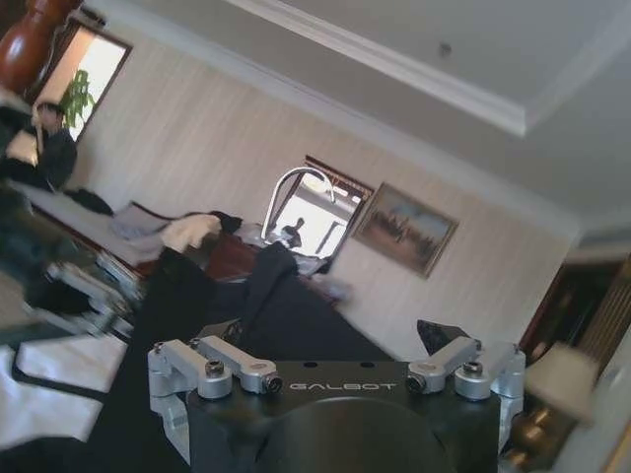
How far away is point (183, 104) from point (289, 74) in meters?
1.207

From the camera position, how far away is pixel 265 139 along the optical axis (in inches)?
155.79

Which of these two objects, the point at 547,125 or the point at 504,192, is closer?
the point at 547,125

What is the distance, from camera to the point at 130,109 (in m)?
4.204

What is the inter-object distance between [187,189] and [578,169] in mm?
3433

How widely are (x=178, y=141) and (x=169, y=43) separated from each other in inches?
44.73

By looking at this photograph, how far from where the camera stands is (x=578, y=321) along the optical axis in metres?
3.255

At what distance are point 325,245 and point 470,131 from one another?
1.597 meters

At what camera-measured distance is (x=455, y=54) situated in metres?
2.420

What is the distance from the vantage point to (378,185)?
3.750 m

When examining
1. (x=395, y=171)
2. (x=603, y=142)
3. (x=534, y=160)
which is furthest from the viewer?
(x=395, y=171)

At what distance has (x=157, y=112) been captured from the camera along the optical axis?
163.65 inches

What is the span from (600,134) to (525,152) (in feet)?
2.128

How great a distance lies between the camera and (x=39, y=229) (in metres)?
0.294

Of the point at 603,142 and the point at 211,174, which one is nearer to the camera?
the point at 603,142

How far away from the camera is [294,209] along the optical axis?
377.8 cm

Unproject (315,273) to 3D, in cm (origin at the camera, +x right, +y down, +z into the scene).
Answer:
(4.5, 30.2, 340.1)

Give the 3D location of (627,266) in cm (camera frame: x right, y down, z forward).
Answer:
(208.0, 18.1, 251.1)

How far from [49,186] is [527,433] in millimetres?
4164

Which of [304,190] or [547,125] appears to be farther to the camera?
[304,190]

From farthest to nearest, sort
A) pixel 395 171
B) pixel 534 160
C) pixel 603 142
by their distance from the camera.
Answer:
pixel 395 171, pixel 534 160, pixel 603 142

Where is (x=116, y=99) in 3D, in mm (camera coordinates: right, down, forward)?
(-2148, -1554, 4243)

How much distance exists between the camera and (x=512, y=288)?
11.475 feet
